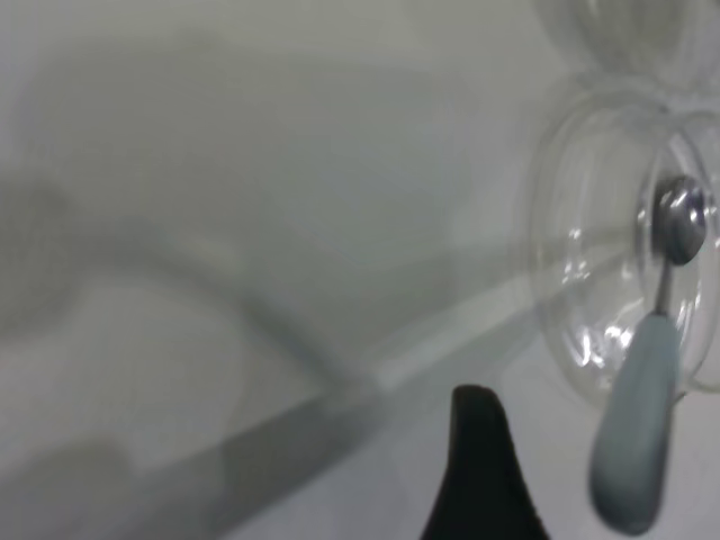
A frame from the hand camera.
how far away is the point at (430, 317) from the camera in this shot
Give it in cm. A rough figure will do. Don't use digits.
Answer:
Fifteen centimetres
how far away is the point at (180, 20) from the camera in this shot
Give it in cm. A rough figure will do. Don't use digits.
Answer:
Twelve centimetres
how far away is the point at (416, 497) from the camera in this shot
Give it in cm. A rough figure will do. Don't use digits.
Answer:
Fifteen centimetres
